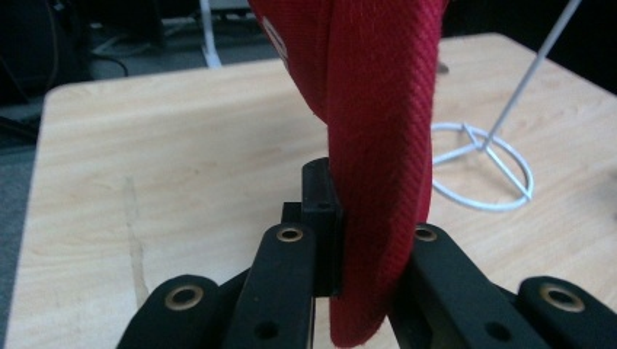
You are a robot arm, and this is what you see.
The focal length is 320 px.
Say the depth of the red fabric baseball cap seen at x=379, y=146. No need to be exact.
7 centimetres.
What's the range from the camera to the surface at x=120, y=178? No need to be exact.
30 centimetres.
Tell me the distance between the surface at x=211, y=247 and the red fabric baseball cap seen at x=379, y=146. No need to be exact.
23 centimetres.
What distance is the surface at x=157, y=230 from the camera at? No need to be exact.
27 centimetres.
The surface at x=307, y=128 is how far from the surface at x=578, y=327? No need to be exact.
34 centimetres.
How far is the surface at x=211, y=247 from where the picture was taken? No need to be exact.
26 centimetres.
Find the depth of the surface at x=578, y=327. No need to be exact.
5 centimetres.
